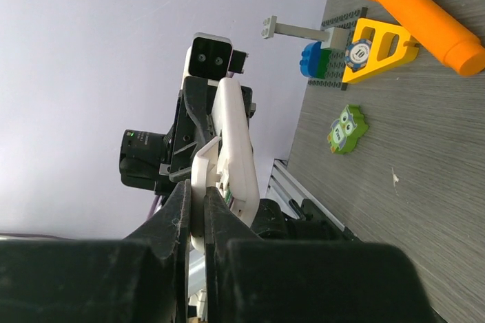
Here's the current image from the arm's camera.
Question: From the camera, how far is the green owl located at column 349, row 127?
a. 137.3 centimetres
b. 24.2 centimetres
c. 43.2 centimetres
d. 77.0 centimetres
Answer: c

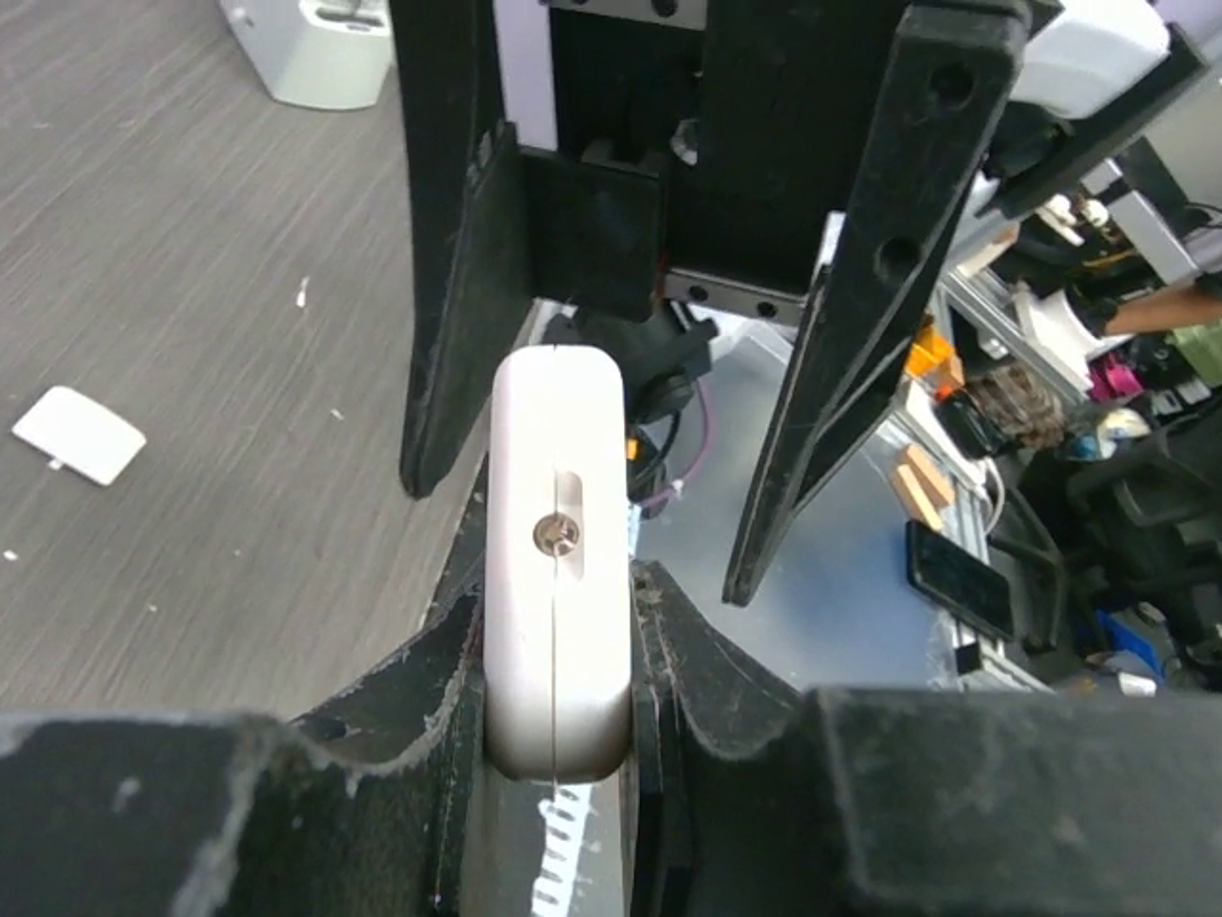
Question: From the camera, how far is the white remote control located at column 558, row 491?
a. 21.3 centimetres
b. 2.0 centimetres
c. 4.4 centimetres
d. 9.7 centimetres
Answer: d

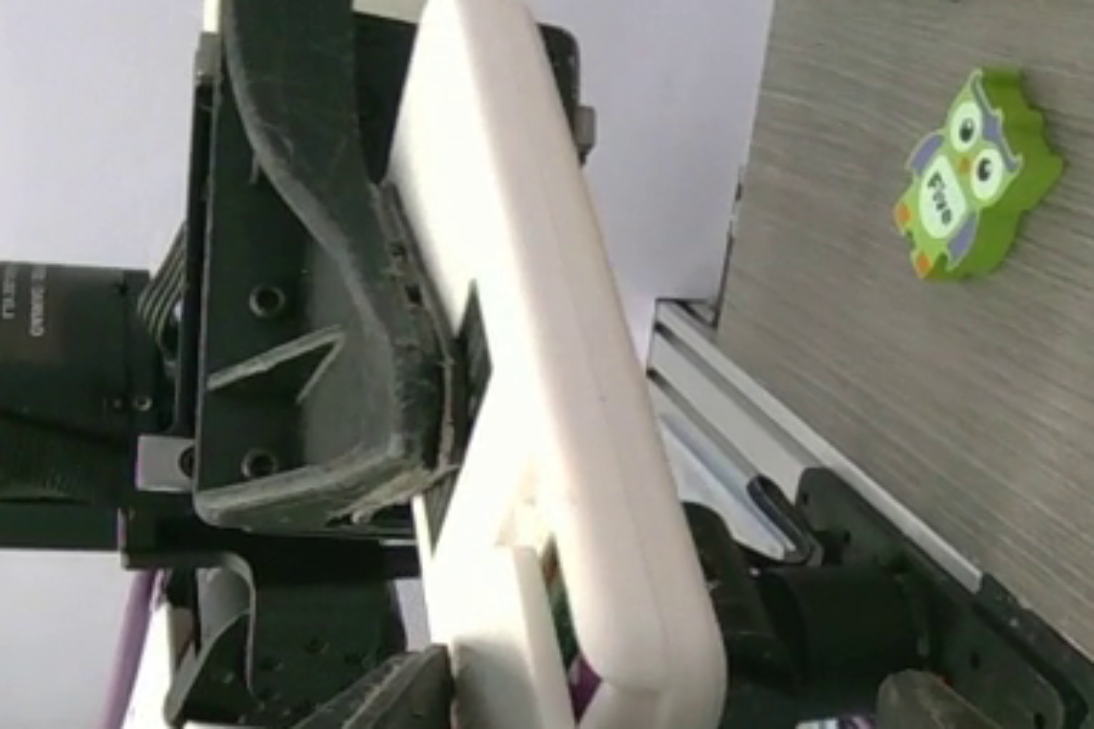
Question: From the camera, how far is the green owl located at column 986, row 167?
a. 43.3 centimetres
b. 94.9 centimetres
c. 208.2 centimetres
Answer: a

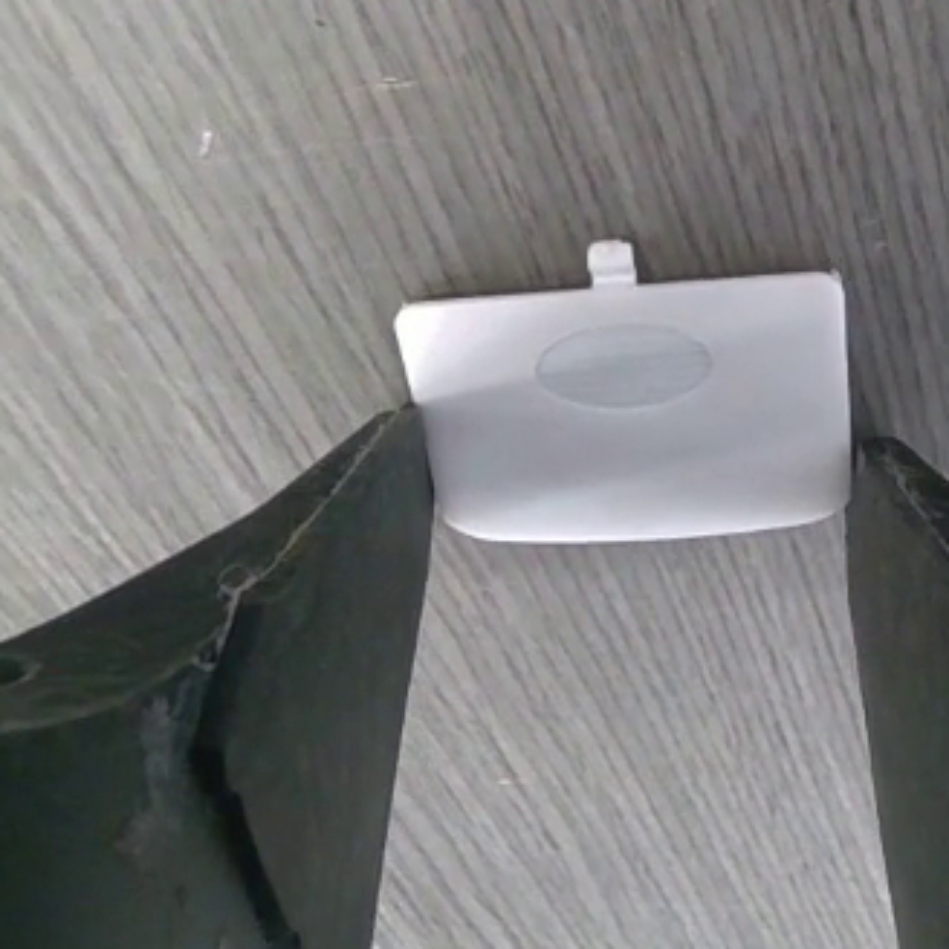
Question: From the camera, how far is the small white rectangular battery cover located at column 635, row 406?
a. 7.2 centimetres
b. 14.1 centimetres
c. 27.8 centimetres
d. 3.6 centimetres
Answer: b

